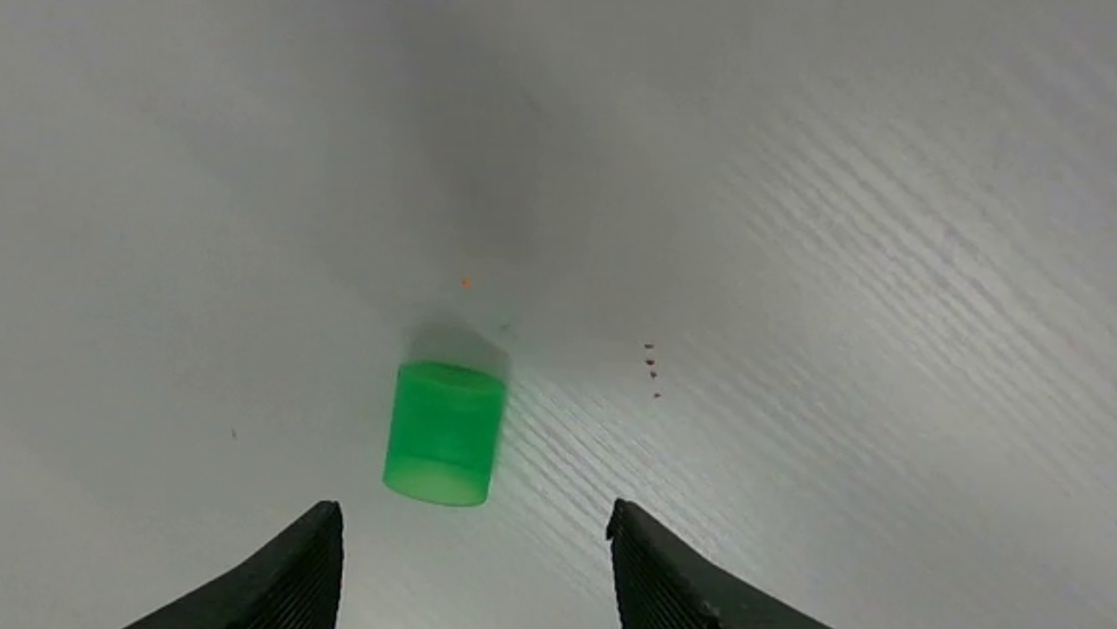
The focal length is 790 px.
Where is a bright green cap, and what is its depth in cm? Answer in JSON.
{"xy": [449, 405], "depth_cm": 18.1}
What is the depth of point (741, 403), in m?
0.181
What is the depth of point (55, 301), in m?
0.206
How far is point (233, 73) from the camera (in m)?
0.176
